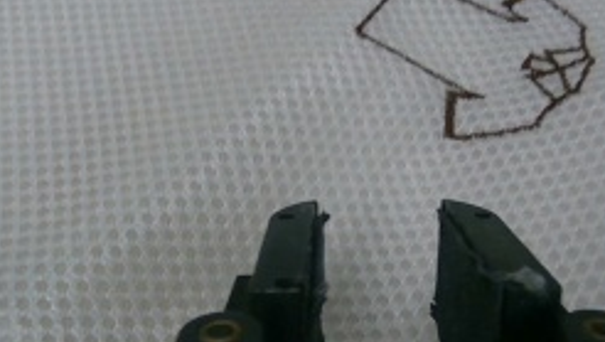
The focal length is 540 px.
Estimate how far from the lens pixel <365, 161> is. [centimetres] Looks like 15 cm.
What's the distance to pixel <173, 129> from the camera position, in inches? It's 6 in away.
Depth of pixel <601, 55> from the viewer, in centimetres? It's 16 cm away.
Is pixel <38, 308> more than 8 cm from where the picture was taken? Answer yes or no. yes
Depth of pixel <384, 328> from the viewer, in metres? 0.13 m.
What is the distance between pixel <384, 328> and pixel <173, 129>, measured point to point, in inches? That's roughly 3 in.
